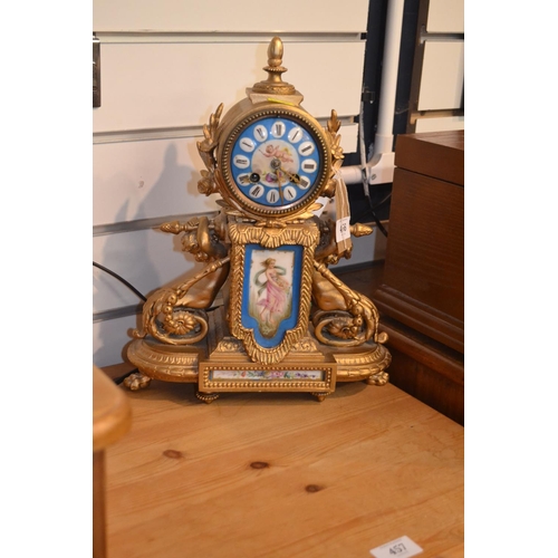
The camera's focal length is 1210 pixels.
Could you tell me how far apart the clock finial located at (275, 71) and the gilt bezel around dial located at (275, 161) really are?
Answer: Approximately 0.10 meters.
Need depth of the gilt mantle clock located at (266, 261) from the camera.
Answer: Approximately 1.32 meters.
How far from the camera would you say the gilt bezel around dial located at (275, 161) is?
Answer: Approximately 1.28 meters.
I want to know how far the gilt mantle clock located at (266, 261) is from the wooden cabinet located at (427, 269).
Answer: Approximately 0.21 meters.
